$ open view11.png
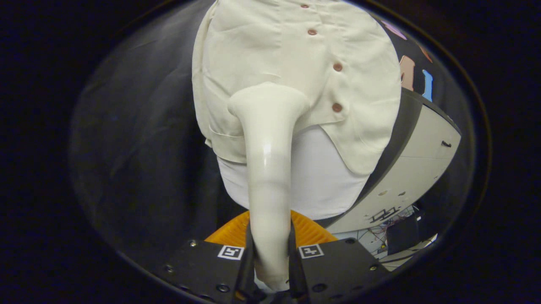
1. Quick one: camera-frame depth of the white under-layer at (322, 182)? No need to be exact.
Approximately 11 in.
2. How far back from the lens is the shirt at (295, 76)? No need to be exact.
Somewhere near 7 in.
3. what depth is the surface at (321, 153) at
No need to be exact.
I'd say 10 in.
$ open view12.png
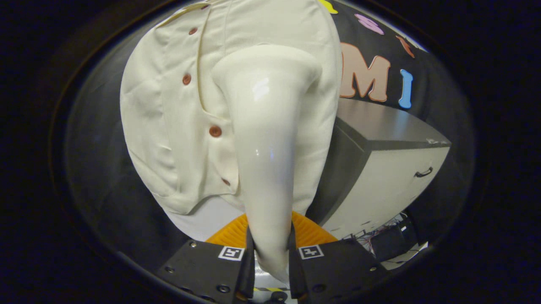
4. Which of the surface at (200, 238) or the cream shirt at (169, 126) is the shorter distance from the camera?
The cream shirt at (169, 126) is in front.
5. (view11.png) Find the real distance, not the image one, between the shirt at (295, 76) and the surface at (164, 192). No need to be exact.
19 in
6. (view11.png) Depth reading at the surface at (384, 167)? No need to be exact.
It's roughly 10 in from the lens.
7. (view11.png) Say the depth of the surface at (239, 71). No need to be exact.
It's about 7 in away.
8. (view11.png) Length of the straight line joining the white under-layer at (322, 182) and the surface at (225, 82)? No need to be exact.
The distance is about 11 in.
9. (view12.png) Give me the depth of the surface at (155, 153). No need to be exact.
Roughly 7 in from the viewpoint.
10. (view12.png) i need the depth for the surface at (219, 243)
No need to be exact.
Depth: 3 in.
